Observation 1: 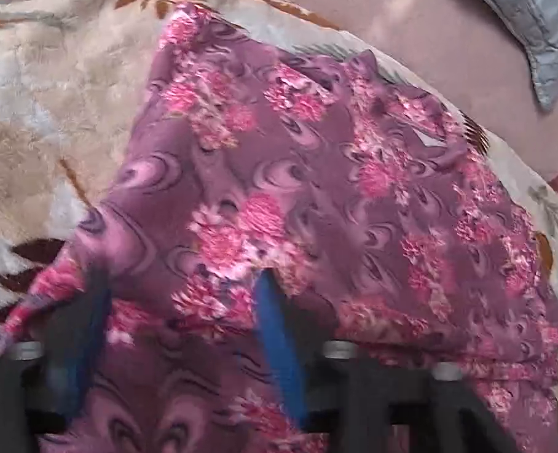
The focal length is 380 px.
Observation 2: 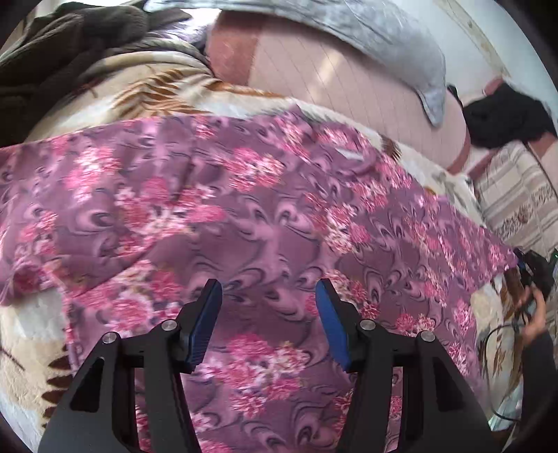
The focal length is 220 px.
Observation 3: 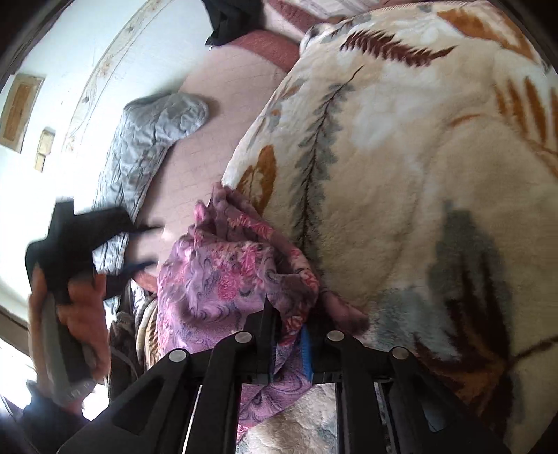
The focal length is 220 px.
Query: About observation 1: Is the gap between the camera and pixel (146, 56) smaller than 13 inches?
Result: yes
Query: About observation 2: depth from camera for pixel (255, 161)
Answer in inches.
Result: about 8 inches
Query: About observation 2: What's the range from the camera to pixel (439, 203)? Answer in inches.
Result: about 11 inches
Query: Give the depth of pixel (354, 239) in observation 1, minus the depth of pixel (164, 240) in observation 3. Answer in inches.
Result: -12 inches
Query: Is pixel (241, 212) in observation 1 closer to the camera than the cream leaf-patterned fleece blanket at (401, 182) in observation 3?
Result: no
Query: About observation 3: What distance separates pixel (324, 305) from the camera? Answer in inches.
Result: about 5 inches
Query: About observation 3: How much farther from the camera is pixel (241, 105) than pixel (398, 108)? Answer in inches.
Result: about 12 inches
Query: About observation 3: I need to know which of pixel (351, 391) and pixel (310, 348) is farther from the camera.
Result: pixel (310, 348)
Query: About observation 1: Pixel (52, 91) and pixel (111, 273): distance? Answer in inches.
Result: about 4 inches
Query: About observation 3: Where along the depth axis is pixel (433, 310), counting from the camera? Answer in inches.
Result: about 3 inches
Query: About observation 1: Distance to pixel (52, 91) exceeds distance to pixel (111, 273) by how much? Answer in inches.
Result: about 1 inch
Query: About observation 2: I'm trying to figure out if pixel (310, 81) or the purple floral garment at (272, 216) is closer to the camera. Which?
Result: the purple floral garment at (272, 216)
